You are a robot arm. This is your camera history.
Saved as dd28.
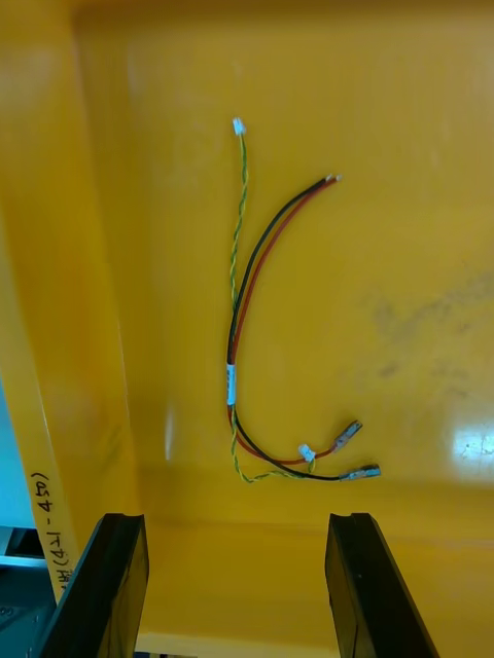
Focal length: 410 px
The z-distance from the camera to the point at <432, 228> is 174 millimetres.
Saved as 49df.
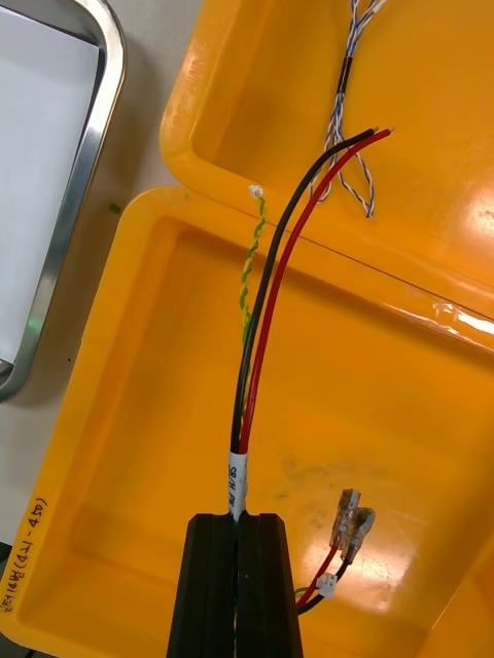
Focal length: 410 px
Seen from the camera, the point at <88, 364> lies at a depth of 219 millimetres.
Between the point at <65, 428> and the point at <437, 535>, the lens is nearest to the point at <65, 428>.
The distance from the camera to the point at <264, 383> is 286 millimetres.
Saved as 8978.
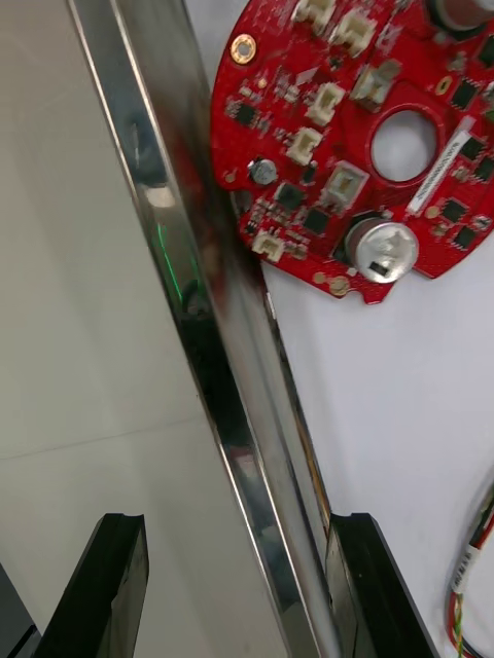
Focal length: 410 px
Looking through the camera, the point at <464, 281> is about 126 millimetres away.
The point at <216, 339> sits 109 millimetres from the camera.
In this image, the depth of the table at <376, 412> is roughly 143 millimetres.
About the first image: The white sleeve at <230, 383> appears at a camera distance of 210 millimetres.
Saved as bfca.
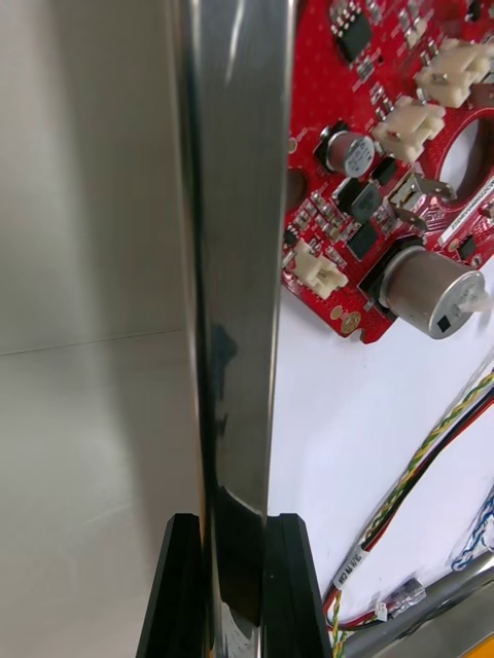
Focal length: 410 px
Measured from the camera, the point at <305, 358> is 131 millimetres away.
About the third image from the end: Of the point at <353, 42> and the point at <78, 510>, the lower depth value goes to the point at <353, 42>.
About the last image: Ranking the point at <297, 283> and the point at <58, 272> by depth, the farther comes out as the point at <297, 283>.
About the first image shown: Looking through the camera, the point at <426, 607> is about 208 millimetres away.
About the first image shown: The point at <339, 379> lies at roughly 205 millimetres from the camera.
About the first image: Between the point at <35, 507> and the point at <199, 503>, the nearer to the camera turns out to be the point at <35, 507>.
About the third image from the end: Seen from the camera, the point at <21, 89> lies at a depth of 246 millimetres.
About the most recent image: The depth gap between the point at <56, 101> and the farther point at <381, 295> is 50 millimetres.
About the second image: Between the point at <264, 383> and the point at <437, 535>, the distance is 185 millimetres.
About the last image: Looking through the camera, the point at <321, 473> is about 166 millimetres away.
